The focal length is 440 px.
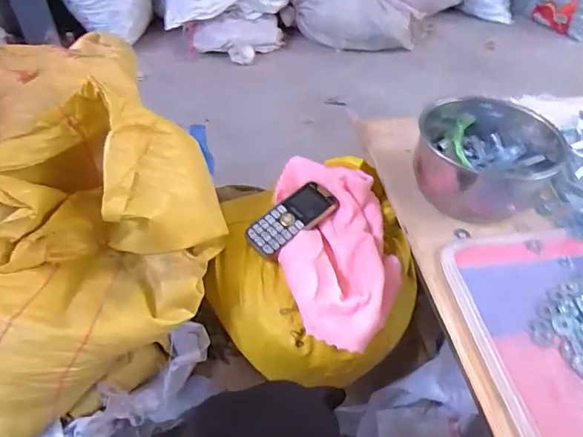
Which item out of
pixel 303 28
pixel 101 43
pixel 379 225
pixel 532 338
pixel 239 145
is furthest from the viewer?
pixel 303 28

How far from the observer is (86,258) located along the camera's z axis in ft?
1.84

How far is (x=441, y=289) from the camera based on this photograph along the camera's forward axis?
1.542 feet

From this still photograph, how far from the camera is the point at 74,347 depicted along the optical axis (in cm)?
46.8

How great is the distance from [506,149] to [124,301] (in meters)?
0.50

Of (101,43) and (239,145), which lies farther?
(239,145)

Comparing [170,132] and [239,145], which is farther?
[239,145]

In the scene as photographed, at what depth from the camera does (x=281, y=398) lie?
0.42 m

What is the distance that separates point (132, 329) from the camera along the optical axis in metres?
0.48

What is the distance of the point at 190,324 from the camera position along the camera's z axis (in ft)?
1.92

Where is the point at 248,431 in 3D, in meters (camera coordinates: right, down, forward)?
(-0.041, 0.204, 0.417)

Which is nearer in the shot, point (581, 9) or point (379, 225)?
point (379, 225)

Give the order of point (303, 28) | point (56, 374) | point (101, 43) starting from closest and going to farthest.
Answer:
point (56, 374) < point (101, 43) < point (303, 28)

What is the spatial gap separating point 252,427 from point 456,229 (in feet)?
1.05

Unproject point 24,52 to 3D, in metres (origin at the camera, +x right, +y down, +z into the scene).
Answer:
(-0.411, -0.256, 0.674)

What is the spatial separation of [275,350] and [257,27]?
5.333ft

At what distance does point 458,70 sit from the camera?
1.90 m

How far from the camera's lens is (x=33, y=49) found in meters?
0.68

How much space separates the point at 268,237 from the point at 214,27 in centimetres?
153.8

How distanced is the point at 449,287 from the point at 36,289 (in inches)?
17.97

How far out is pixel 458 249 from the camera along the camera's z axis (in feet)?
1.64

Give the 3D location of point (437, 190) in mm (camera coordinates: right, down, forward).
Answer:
(184, -35, 551)

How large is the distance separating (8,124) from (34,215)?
0.12m
